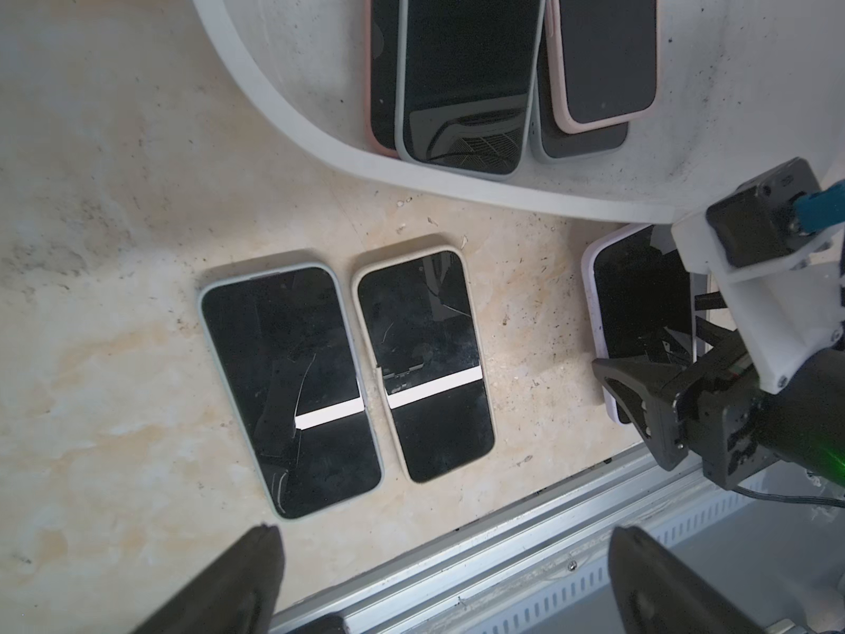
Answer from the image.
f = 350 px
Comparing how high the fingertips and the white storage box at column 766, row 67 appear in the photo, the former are lower.
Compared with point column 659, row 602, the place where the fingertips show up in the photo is higher.
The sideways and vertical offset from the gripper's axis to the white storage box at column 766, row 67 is 22.6 cm to the right and 13.0 cm up.
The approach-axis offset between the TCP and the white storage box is 22.9 cm.
